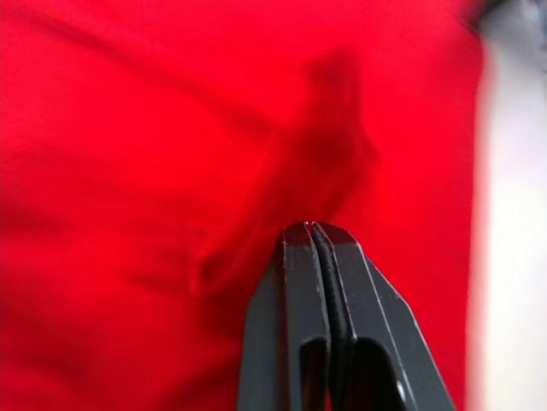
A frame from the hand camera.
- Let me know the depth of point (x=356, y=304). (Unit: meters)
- 0.061 m.
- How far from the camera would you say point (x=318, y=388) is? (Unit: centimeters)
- 5.8 cm.
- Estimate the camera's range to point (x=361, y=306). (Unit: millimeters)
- 61 mm.
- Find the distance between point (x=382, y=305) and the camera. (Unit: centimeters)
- 6.2 cm.
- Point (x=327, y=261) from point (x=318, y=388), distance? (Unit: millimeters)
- 24 mm.
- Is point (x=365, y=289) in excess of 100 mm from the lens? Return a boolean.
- False
